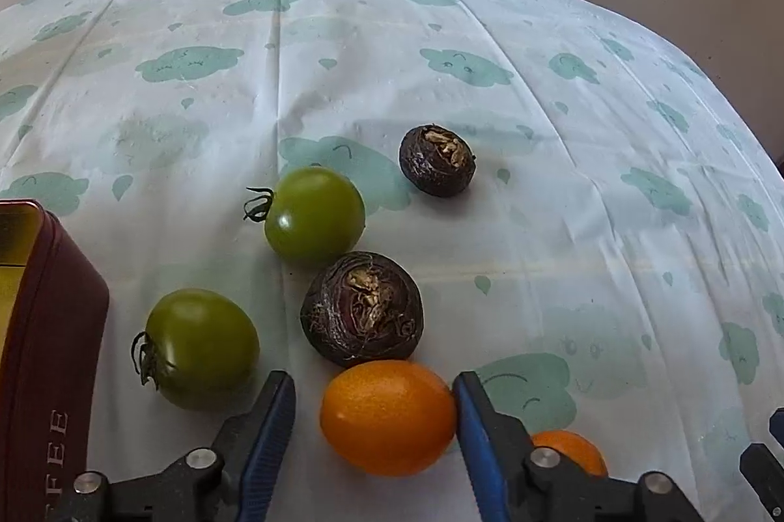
What's the range from the camera to the dark fruit @ column 360, row 311? 5 inches
What's the range from the camera to the orange @ column 389, row 414? 4 inches
Is the orange @ column 389, row 414's width bigger than 1.1 inches? Answer yes or no. Yes
